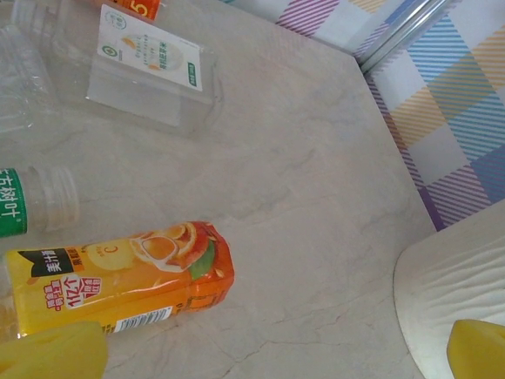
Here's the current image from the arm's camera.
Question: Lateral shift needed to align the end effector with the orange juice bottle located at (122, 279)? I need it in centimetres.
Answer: left 8.5 cm

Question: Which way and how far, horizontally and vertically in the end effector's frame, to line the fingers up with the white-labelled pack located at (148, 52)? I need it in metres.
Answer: left 0.107 m, then up 0.066 m

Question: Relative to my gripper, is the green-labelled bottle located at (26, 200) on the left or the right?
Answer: left

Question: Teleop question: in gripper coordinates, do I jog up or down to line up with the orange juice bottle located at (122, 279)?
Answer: down

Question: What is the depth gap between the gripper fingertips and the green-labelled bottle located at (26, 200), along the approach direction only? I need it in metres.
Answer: 0.106 m

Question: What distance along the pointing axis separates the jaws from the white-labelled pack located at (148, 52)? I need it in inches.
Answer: 9.9 in

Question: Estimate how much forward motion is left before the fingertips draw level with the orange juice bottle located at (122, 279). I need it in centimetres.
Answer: 8.6 cm

